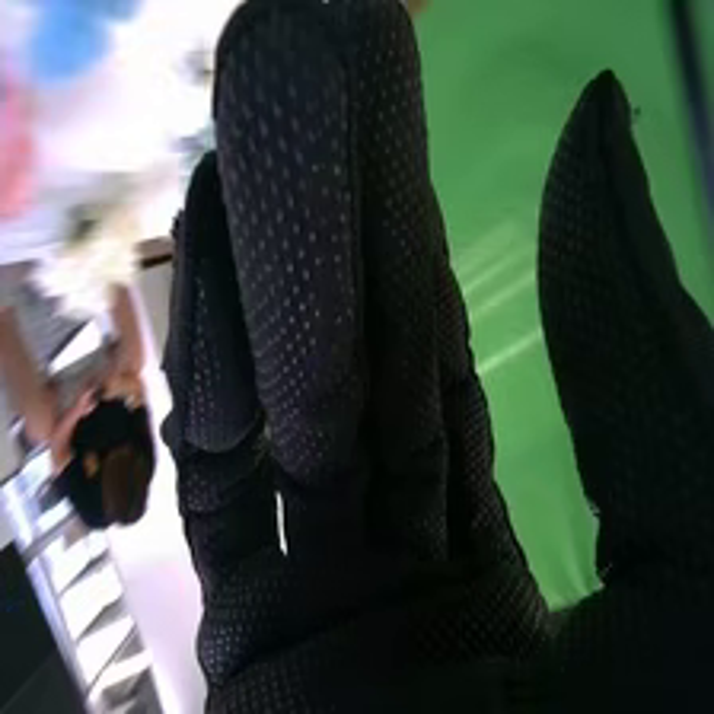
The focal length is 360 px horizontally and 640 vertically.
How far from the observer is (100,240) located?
256 mm

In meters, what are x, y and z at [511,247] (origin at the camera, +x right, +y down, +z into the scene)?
(0.486, -0.196, 1.156)

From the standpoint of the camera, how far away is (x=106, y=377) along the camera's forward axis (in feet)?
6.35

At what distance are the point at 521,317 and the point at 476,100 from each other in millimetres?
418

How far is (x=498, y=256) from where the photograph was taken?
1167 mm

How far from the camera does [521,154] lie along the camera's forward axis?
1119 mm

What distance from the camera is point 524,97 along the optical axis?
1102mm

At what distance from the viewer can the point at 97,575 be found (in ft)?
13.07

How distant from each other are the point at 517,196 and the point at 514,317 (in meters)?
0.22

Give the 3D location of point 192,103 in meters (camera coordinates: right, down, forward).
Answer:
(-0.115, -0.097, 0.246)

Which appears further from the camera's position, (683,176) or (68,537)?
(68,537)

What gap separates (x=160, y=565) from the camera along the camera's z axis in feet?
10.15

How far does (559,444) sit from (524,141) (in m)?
0.61

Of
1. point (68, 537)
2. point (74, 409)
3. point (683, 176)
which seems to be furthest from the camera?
point (68, 537)

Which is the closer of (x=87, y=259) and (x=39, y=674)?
(x=87, y=259)

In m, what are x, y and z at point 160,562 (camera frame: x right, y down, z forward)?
(-1.726, 1.010, 3.092)

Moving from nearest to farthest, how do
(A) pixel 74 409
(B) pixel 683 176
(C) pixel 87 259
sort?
(C) pixel 87 259, (B) pixel 683 176, (A) pixel 74 409

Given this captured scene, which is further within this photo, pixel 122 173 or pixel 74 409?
pixel 74 409

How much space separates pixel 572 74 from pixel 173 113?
1198mm

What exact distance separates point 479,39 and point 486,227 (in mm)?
324

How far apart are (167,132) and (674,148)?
4.383 feet

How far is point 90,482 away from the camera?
1.81 m

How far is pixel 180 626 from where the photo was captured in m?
3.13
